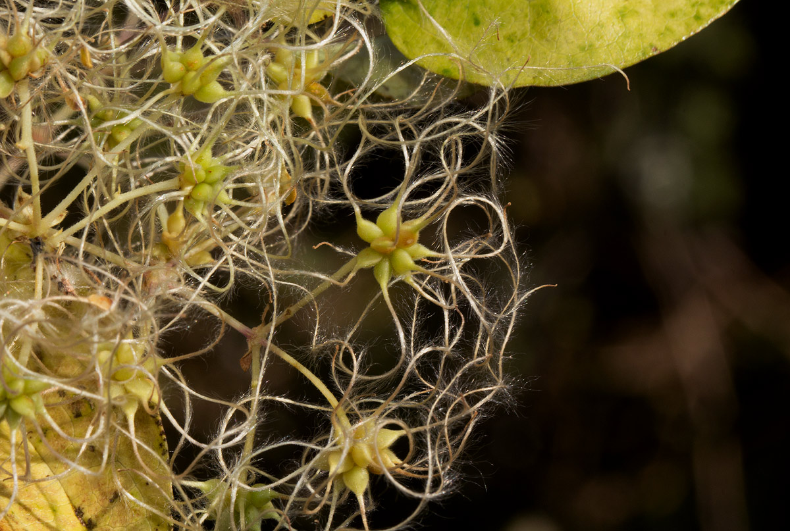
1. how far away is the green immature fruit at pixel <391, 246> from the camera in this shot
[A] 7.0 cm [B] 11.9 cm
[B] 11.9 cm
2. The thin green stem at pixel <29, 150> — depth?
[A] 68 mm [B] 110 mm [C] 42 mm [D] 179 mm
[B] 110 mm
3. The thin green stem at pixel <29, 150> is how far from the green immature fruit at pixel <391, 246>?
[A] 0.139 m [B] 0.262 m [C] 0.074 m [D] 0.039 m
[D] 0.039 m
